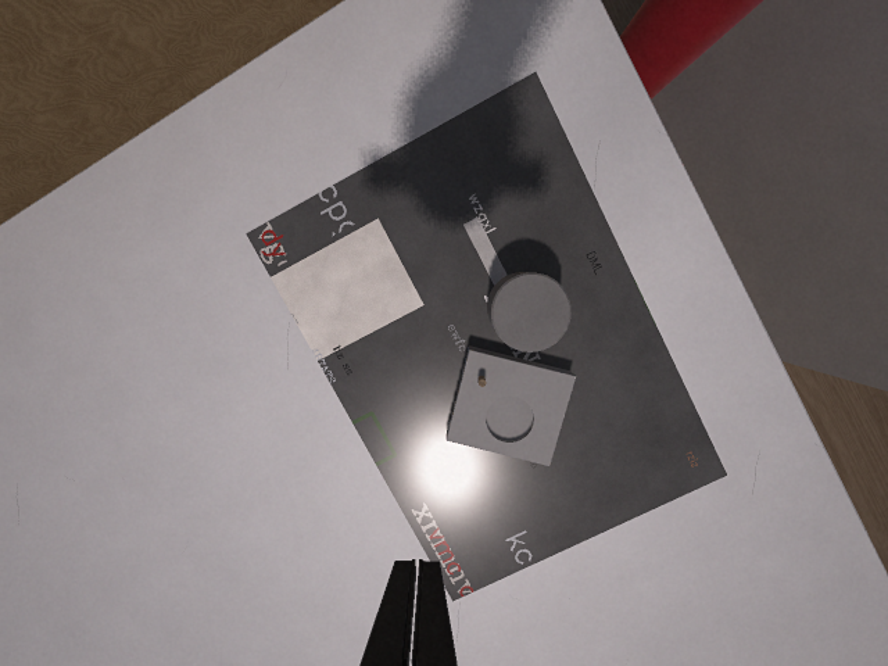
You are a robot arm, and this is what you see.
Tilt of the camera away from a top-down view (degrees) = 8
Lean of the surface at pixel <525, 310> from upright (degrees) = 90
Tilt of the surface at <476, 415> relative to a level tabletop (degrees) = 0
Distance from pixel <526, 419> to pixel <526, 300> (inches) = 4
